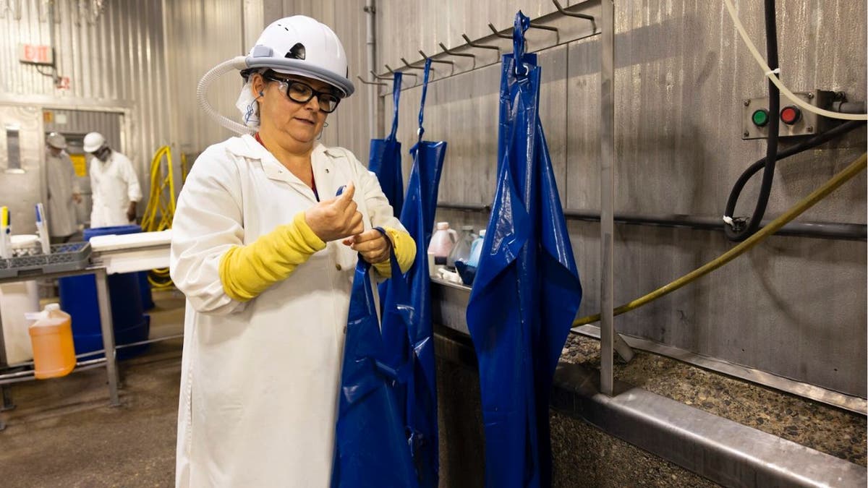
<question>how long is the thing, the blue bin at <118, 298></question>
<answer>I make the blue bin at <118, 298> about 2.6 ft.</answer>
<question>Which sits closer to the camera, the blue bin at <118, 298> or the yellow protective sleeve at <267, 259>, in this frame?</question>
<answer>It's the yellow protective sleeve.</answer>
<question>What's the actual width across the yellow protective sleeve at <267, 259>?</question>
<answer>About 0.4 ft.</answer>
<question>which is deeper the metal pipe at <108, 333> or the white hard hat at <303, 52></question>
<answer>The metal pipe is further.</answer>
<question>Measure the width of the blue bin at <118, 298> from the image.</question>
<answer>About 1.7 ft, judging by the image.</answer>
